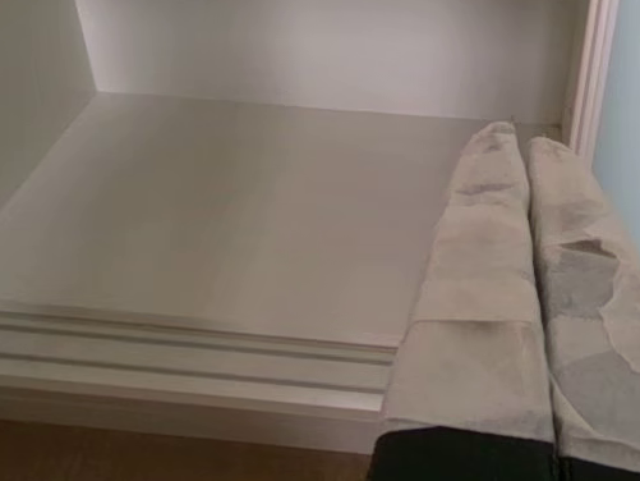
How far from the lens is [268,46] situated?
1297 millimetres

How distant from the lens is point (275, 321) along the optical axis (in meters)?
1.025

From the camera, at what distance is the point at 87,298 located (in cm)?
107.1

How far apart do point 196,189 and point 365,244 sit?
266 mm

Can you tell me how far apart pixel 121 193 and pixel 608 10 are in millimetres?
794

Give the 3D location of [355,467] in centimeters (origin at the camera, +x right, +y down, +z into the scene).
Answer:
(4.3, 25.6, 95.6)

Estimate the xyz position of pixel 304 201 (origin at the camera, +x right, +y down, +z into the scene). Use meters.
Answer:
(-0.019, -0.056, 1.182)

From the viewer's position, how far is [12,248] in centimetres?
113.6

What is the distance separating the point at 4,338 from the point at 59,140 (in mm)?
375

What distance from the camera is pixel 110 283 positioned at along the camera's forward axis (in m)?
1.087

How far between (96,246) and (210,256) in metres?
0.149

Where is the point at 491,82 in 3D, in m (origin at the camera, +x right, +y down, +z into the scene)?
(0.265, -0.245, 1.255)

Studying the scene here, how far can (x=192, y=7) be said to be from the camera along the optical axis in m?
1.278

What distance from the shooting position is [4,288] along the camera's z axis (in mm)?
1086

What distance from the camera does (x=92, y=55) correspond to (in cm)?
137.1

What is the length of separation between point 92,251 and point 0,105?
23.4 centimetres

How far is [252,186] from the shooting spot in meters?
1.216

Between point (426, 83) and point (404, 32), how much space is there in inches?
3.64
